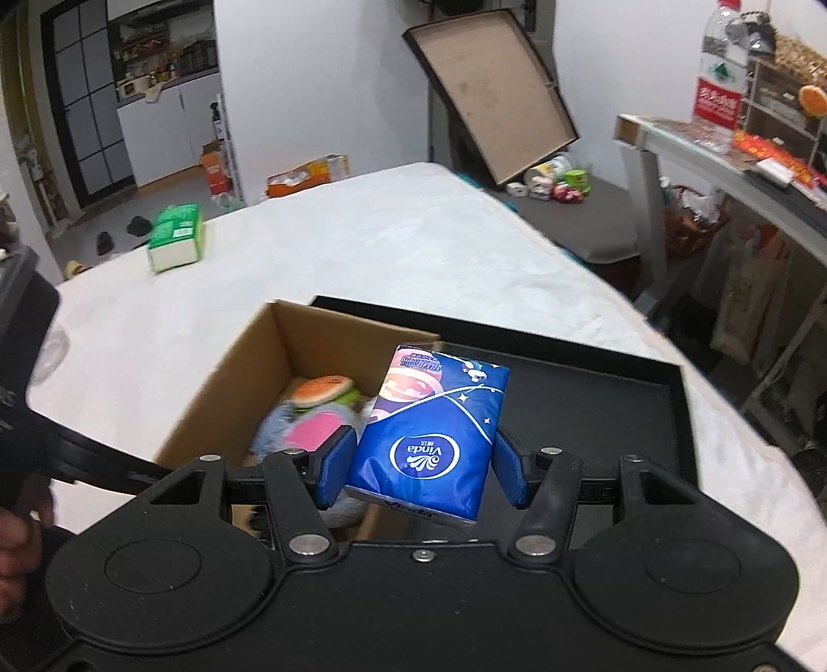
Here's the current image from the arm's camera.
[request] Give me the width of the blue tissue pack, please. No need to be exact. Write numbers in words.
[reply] Two inches.
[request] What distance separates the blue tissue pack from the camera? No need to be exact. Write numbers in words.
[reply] Five inches.
